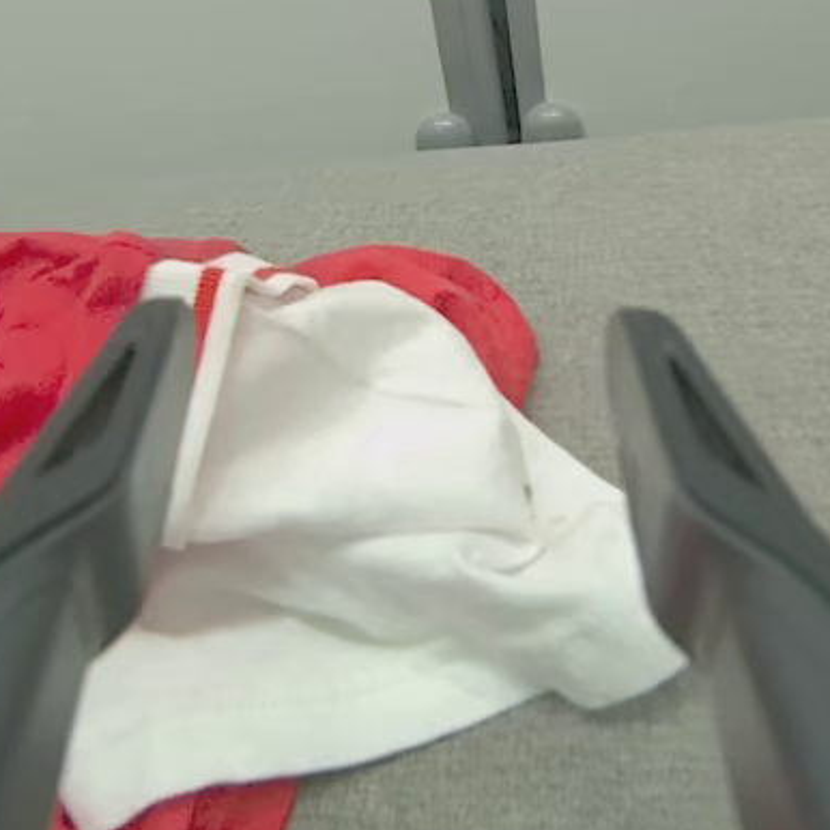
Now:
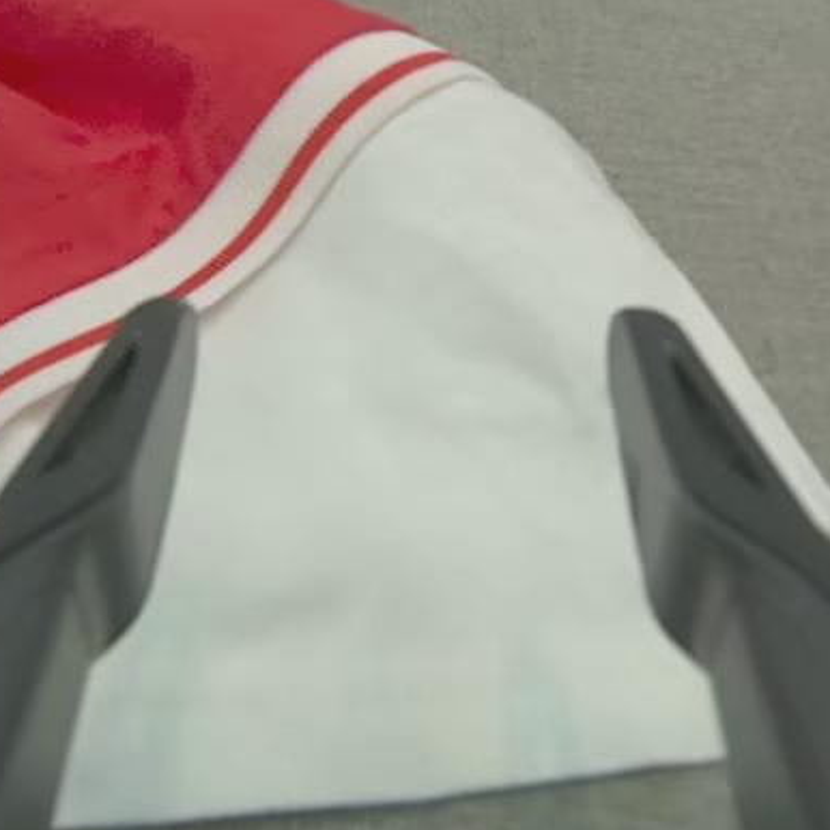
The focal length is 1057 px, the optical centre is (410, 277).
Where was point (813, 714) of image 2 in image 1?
on the gripper
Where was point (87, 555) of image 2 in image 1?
on the gripper
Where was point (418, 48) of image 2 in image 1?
hidden
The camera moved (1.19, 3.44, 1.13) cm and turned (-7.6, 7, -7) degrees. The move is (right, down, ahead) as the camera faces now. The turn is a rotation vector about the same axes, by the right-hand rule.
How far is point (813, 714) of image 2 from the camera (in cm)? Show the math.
Match in image 1: it moves with the camera, so can't triangulate
Estimated depth ~ 6.9 cm
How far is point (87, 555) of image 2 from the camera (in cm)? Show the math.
Match in image 1: it moves with the camera, so can't triangulate
Estimated depth ~ 7.8 cm
